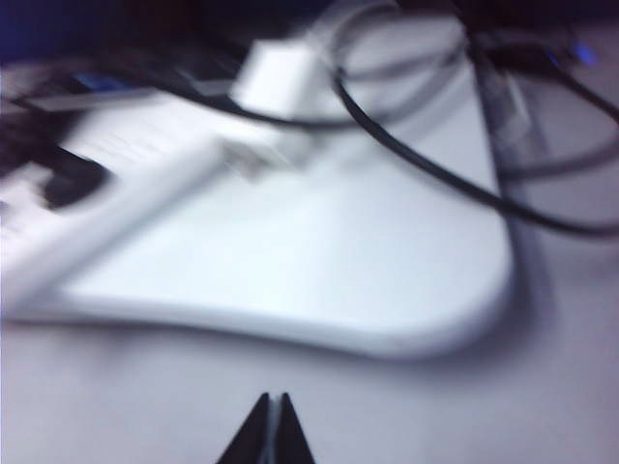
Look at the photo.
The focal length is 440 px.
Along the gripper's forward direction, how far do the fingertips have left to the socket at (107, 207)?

0.139 m.

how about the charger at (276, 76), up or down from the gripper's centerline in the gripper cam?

Up.

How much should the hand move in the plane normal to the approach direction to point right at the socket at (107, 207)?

Left: 0.102 m and down: 0.029 m.

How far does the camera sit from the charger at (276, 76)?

0.259 m.

